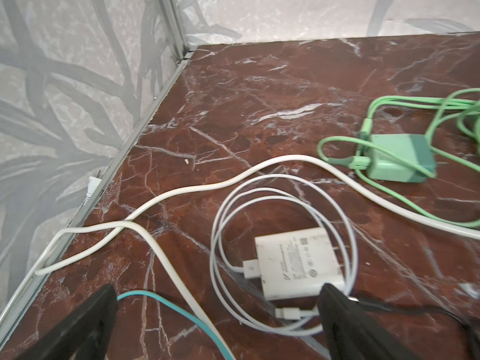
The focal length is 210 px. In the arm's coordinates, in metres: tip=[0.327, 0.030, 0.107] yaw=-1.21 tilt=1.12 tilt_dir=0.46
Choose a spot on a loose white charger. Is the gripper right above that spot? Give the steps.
Loose white charger: pixel (297, 261)
Going straight down, the gripper lands at: (238, 318)
Gap right in the image ~ 0.051 m
Gap up in the image ~ 0.032 m
Image right, in the arm's axes = (cos(yaw), sin(yaw)) = (cos(-1.21), sin(-1.21)) = (0.353, -0.936)
Image up, in the arm's axes = (-sin(yaw), cos(yaw)) = (0.936, 0.353)
Move = gap right * image right + gap up * image up = 0.051 * (0.353, -0.936) + 0.032 * (0.936, 0.353) = (0.048, -0.036) m
Target = tip + move = (0.327, 0.030) + (0.048, -0.036) = (0.375, -0.006) m
Distance to move = sqrt(0.048**2 + (-0.036)**2) = 0.060 m
Lined up (within 0.02 m)? 0.060 >= 0.02, so no
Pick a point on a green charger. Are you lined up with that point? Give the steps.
Green charger: pixel (398, 158)
Going straight down, the gripper lands at: (238, 318)
Gap right in the image ~ 0.161 m
Gap up in the image ~ 0.113 m
Image right, in the arm's axes = (cos(yaw), sin(yaw)) = (cos(-1.21), sin(-1.21)) = (0.353, -0.936)
Image up, in the arm's axes = (-sin(yaw), cos(yaw)) = (0.936, 0.353)
Move = gap right * image right + gap up * image up = 0.161 * (0.353, -0.936) + 0.113 * (0.936, 0.353) = (0.163, -0.111) m
Target = tip + move = (0.327, 0.030) + (0.163, -0.111) = (0.490, -0.081) m
Distance to move = sqrt(0.163**2 + (-0.111)**2) = 0.197 m
Lined up (within 0.02 m)? 0.197 >= 0.02, so no
